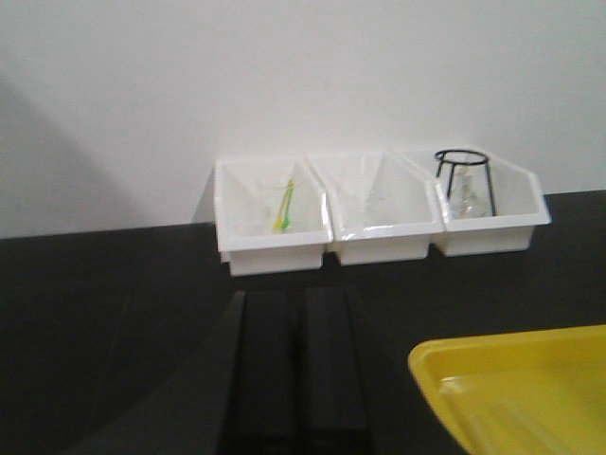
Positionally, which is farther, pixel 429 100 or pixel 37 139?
pixel 429 100

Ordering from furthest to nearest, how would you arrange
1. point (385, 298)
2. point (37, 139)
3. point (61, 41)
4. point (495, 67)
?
1. point (495, 67)
2. point (37, 139)
3. point (61, 41)
4. point (385, 298)

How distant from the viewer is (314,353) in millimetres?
88

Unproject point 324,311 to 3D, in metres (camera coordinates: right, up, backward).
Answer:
(0.007, -0.022, -0.101)

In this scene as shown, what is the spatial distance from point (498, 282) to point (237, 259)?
0.351m

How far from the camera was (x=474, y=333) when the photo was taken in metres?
0.526

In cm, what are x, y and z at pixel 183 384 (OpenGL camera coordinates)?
(-1.8, -3.0, -7.9)

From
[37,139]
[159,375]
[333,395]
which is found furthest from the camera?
[37,139]

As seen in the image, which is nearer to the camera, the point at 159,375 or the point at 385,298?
the point at 159,375

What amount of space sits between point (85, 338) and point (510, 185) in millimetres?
633

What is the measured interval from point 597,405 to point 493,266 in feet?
0.842

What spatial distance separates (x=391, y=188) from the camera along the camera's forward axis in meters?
0.793

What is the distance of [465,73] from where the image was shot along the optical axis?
2.659ft

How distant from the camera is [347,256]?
666 mm

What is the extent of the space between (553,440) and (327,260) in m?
0.360

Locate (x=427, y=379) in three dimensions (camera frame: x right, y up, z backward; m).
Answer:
(0.121, -0.153, -0.419)

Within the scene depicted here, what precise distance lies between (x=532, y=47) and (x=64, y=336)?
843 mm

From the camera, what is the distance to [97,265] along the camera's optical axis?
0.696 m

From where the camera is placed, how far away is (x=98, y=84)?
0.728m

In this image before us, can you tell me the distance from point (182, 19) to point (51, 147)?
0.291 m

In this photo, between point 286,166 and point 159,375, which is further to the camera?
point 286,166

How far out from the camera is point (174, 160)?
2.591ft

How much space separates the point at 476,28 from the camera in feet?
2.578
